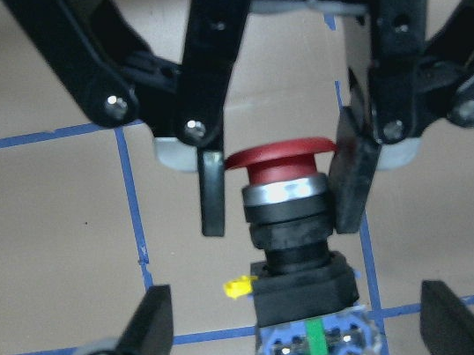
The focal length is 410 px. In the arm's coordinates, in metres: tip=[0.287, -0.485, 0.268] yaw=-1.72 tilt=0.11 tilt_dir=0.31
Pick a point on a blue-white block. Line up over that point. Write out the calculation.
Blue-white block: at (319, 340)
Going straight down, the gripper lands at: (293, 292)
Gap right in the picture ≈ 0.007 m
Gap up in the picture ≈ -0.002 m
Picture right, in the arm's axes = (cos(yaw), sin(yaw)) = (cos(-1.72), sin(-1.72)) = (-0.149, -0.989)
Picture up, in the arm's axes = (-sin(yaw), cos(yaw)) = (0.989, -0.149)
Move = gap right · picture right + gap up · picture up = 0.007 · (-0.149, -0.989) + (-0.002) · (0.989, -0.149) = (-0.003, -0.007) m
New position = tip + move = (0.287, -0.485) + (-0.003, -0.007) = (0.284, -0.492) m
Distance to move = √((-0.003)² + (-0.007)²) = 0.008 m
Already lined up (within 0.02 m)? 0.008 < 0.02, so yes
